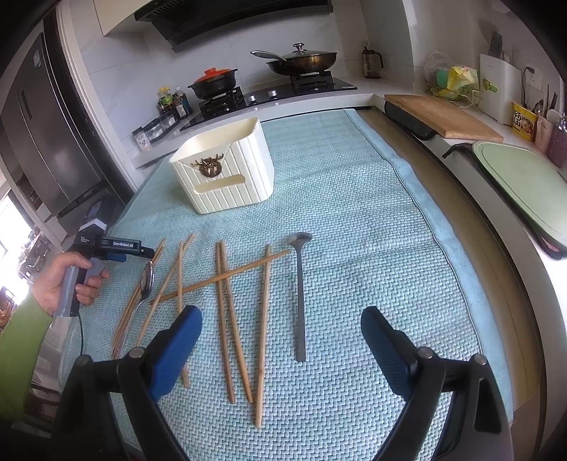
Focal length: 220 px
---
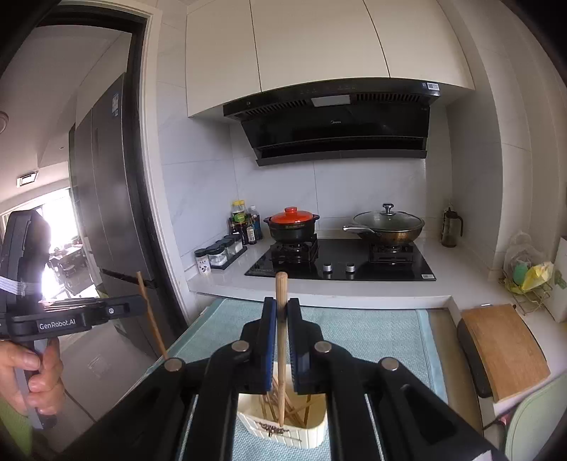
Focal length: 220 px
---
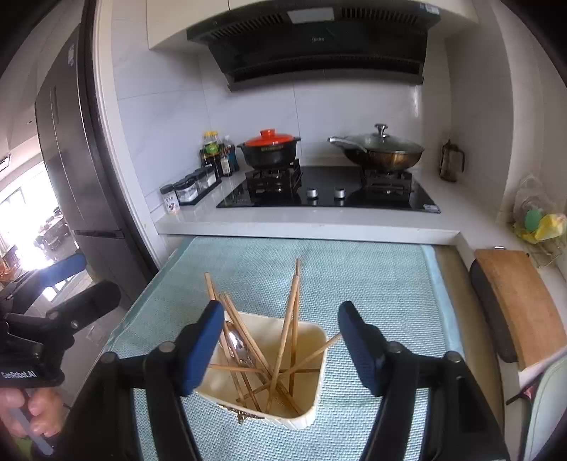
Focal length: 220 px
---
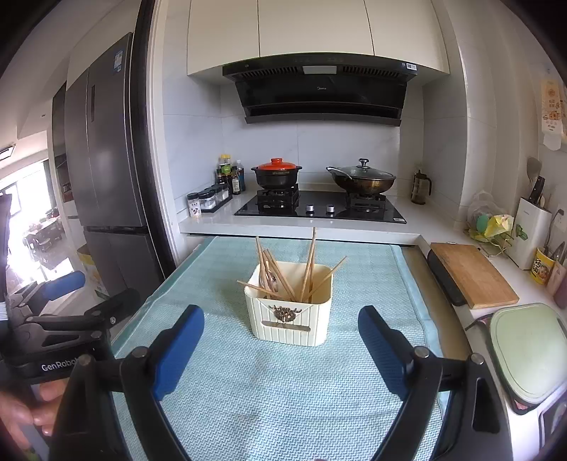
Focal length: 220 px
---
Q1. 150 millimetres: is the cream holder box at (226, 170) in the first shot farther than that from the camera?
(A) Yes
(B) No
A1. A

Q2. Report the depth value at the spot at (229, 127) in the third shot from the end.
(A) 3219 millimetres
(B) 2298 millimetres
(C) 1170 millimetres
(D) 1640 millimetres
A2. C

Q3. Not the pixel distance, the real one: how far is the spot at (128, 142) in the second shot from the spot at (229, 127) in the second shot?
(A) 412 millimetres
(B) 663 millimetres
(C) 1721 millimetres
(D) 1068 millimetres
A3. B

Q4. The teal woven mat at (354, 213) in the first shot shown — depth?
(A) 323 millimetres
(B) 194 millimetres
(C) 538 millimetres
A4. A

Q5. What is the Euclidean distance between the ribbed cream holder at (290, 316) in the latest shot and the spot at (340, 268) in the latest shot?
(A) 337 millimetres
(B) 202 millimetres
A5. A

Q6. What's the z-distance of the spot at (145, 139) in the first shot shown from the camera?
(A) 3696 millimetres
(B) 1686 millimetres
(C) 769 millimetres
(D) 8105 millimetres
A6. C

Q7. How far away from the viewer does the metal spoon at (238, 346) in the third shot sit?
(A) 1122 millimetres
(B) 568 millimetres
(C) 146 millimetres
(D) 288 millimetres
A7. D

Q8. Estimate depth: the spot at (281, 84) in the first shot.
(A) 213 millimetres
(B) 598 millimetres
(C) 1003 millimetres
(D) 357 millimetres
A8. C

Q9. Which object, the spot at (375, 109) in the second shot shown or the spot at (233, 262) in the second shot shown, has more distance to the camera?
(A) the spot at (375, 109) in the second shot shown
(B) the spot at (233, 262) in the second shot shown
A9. B

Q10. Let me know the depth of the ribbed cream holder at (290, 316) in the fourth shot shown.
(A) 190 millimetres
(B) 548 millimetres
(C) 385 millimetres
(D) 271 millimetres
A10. C

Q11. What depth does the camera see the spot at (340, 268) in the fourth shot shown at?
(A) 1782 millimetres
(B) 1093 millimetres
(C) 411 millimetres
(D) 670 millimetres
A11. D

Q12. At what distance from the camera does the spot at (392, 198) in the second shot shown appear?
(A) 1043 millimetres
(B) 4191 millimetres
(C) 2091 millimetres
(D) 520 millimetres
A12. A

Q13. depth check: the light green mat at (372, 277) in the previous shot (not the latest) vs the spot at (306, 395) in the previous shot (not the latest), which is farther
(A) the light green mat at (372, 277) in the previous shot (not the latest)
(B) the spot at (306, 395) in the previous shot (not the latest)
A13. A

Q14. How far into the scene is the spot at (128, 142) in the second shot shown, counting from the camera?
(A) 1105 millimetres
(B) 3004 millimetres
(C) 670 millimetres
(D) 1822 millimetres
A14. C

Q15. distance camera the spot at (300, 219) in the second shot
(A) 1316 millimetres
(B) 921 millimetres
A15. B

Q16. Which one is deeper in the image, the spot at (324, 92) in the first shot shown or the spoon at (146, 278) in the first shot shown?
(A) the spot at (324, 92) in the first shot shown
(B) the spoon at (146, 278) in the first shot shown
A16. A

